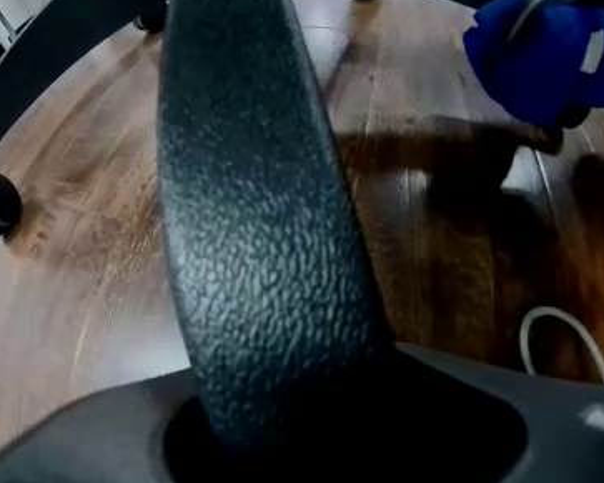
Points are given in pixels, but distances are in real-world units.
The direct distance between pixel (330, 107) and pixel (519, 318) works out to 222 mm.
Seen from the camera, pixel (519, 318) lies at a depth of 122 mm.
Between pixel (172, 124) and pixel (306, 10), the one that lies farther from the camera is pixel (306, 10).
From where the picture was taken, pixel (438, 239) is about 149 mm away.
